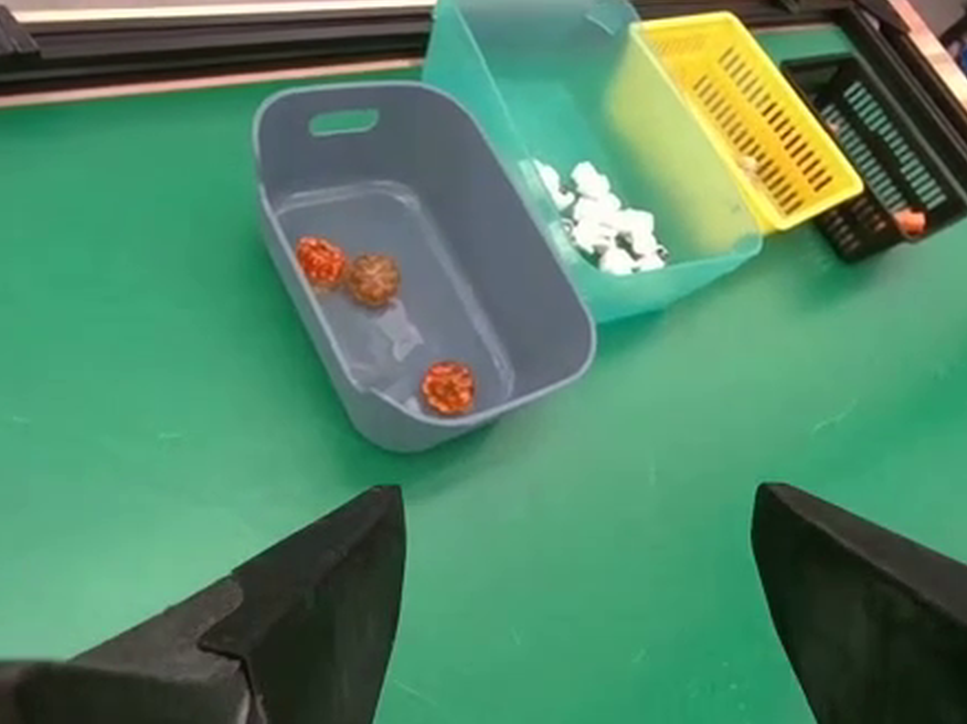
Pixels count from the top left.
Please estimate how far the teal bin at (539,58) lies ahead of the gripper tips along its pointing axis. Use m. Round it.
about 0.38 meters
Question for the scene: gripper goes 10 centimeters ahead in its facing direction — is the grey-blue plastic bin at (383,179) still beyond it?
yep
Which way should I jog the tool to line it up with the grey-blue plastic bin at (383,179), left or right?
left
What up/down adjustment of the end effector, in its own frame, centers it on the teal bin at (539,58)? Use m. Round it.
up by 0.10 meters
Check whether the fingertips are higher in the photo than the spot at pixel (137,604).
yep
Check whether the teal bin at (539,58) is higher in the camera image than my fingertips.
yep
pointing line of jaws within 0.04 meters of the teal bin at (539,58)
nope
